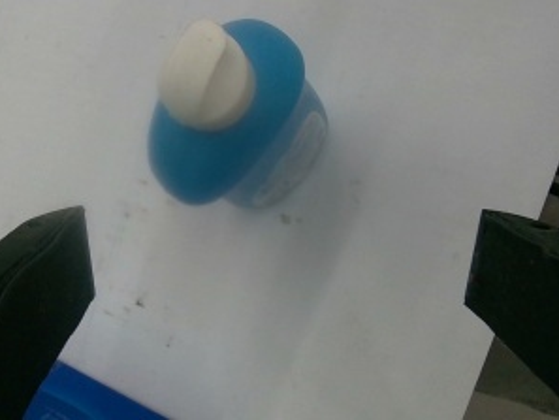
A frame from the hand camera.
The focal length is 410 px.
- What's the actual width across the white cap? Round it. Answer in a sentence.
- Measured across, the white cap comes to 3 centimetres.
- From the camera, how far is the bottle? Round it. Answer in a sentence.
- Relative to the camera, the bottle sits at a depth of 15 centimetres.
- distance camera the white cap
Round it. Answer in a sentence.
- The depth of the white cap is 13 centimetres.
